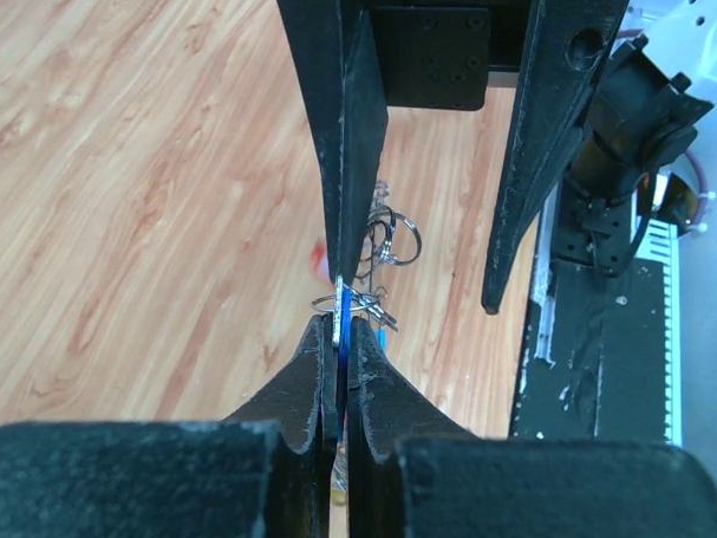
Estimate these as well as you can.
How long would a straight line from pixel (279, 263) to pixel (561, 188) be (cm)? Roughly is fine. 29 cm.
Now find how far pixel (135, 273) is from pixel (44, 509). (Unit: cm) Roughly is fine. 46 cm.
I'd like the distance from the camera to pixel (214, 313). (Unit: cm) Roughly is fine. 44 cm.
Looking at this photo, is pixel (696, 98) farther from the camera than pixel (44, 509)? Yep.
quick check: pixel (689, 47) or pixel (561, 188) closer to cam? Pixel (689, 47).
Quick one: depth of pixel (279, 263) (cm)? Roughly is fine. 47 cm.
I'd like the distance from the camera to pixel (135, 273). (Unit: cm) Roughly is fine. 46 cm.
